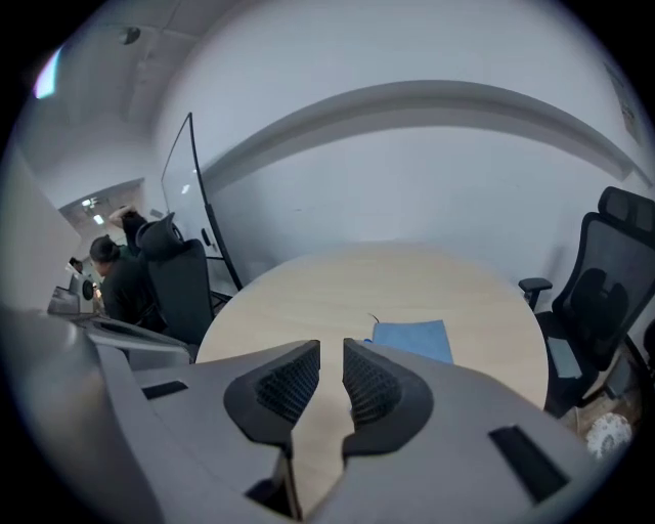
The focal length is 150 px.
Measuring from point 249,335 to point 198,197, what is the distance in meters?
0.885

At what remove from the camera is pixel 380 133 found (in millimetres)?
638

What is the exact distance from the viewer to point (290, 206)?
1016 mm

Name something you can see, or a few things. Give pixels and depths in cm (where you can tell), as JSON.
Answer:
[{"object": "plain white wall", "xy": [410, 175], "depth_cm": 68.0}, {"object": "tall black-edged board", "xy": [194, 205], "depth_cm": 76.6}, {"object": "dark-clothed person", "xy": [115, 287]}]

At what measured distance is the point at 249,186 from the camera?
1070mm

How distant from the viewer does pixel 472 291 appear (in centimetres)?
35.8

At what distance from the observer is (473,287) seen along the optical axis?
369 mm

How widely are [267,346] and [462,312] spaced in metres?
0.489

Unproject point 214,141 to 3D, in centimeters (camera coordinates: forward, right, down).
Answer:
(83.3, -88.8, -92.9)

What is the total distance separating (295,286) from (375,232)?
0.566 metres

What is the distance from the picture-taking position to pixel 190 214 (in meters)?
0.843

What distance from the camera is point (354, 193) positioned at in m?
0.832

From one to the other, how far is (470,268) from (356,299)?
0.443 meters

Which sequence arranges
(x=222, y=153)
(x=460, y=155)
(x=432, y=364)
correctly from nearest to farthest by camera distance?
(x=432, y=364) < (x=460, y=155) < (x=222, y=153)

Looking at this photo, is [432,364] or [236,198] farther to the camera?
[236,198]

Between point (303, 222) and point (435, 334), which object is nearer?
point (435, 334)

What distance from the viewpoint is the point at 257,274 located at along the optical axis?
1485 mm

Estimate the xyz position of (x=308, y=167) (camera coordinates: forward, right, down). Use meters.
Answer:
(0.853, -0.135, -0.585)
